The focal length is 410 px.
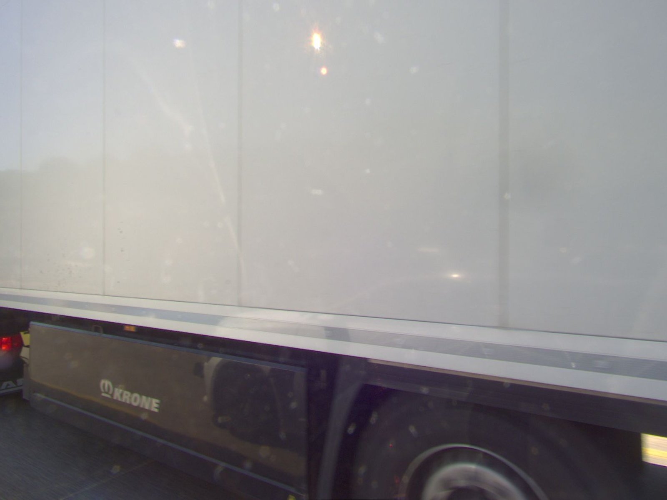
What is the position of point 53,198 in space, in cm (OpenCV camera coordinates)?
(-201, -35, 296)

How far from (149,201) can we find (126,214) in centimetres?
22

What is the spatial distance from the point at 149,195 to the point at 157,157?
0.21m

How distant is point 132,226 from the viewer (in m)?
2.43

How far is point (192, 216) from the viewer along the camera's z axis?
2.14m

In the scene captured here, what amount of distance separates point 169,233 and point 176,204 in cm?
16

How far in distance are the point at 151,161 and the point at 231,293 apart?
3.09 ft

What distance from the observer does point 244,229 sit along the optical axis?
6.49 ft

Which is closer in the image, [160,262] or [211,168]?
[211,168]

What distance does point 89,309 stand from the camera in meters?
2.62

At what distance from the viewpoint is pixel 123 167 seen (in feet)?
8.16

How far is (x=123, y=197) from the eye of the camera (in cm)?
247

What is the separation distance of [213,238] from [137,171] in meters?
0.73

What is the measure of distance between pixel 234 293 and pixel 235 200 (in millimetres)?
426

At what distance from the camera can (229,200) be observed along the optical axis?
201cm

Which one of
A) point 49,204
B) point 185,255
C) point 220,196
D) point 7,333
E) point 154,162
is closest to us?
point 220,196

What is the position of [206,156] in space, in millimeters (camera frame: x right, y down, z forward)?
(-668, -449, 2094)

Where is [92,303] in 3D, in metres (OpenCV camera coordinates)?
(-1.52, 0.32, 2.58)

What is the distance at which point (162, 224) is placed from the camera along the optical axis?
2.28m

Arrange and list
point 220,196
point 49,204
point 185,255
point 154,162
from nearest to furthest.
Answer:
point 220,196, point 185,255, point 154,162, point 49,204

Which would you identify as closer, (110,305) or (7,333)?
(110,305)

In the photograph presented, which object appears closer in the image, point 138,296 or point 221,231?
point 221,231

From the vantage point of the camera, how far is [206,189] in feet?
6.90
